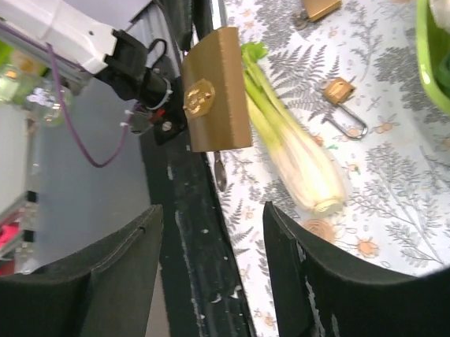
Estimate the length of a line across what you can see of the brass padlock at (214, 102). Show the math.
Actual size ≈ 4.9 cm
Edges: (206, 36), (221, 149)
Size in pixels = √((221 - 206)² + (149 - 36)²) = 114 px
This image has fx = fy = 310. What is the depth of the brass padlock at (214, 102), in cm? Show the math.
Distance = focal length · actual size / size in pixels = 310 · 4.9 / 114 = 13.3 cm
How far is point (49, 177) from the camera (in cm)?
78.4
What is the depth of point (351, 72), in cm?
38.8
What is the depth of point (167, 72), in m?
0.614
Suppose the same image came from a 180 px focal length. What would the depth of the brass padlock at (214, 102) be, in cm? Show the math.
Distance = focal length · actual size / size in pixels = 180 · 4.9 / 114 = 7.7 cm
